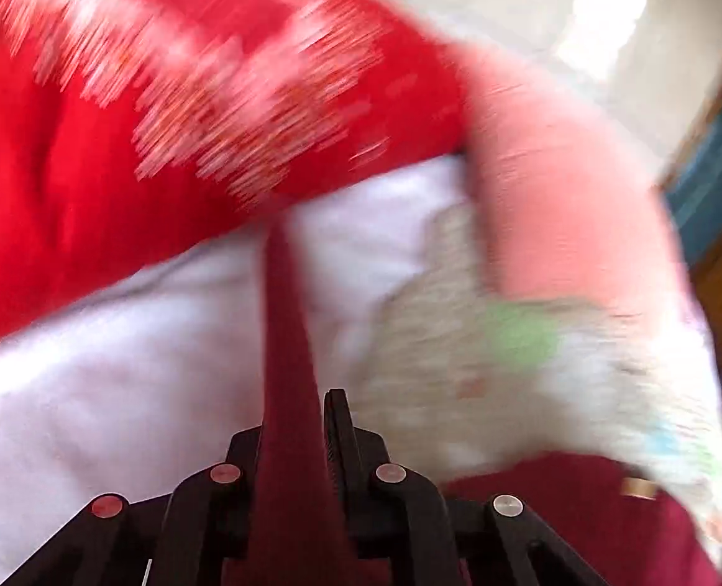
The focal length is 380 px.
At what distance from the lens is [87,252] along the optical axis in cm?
15.7

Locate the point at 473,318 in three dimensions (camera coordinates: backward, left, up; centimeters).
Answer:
(-33.9, -10.3, -2.2)

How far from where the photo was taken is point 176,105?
17.0 cm

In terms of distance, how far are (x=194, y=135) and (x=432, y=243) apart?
255mm

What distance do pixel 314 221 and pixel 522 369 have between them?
0.234 m

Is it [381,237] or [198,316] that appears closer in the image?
[198,316]

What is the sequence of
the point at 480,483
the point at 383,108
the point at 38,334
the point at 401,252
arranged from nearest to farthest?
the point at 38,334 < the point at 480,483 < the point at 383,108 < the point at 401,252

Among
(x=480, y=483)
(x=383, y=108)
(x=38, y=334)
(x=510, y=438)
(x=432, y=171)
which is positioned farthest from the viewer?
(x=432, y=171)

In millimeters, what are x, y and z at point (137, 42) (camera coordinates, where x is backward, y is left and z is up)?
(-149, 114, 141)

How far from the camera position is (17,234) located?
0.120 metres

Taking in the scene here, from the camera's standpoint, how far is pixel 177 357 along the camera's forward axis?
219mm

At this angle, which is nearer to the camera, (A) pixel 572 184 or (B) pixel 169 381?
(B) pixel 169 381

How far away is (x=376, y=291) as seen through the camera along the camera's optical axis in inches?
12.33

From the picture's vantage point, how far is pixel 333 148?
11.25 inches

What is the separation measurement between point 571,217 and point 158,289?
0.384 metres

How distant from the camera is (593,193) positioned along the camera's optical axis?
1.177ft

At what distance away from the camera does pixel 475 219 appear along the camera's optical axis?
1.405 feet

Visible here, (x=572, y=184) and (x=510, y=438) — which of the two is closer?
(x=510, y=438)

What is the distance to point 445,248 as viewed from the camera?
38.2cm

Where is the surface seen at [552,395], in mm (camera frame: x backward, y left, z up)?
(-315, -179, -90)

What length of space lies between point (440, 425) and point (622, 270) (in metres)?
0.306

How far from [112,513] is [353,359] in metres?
0.211

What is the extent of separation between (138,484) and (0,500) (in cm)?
9.0
